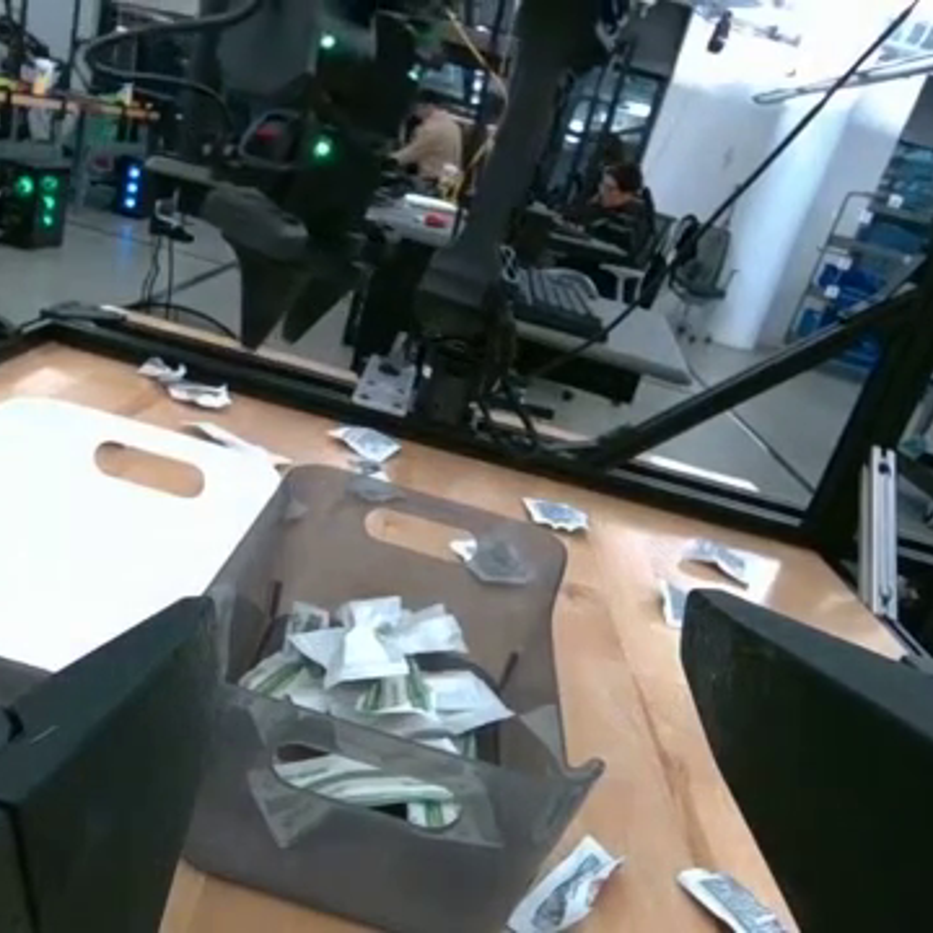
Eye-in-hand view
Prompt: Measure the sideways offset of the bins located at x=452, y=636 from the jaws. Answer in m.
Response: right 0.03m

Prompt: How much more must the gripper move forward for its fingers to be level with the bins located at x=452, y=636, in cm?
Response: 24cm

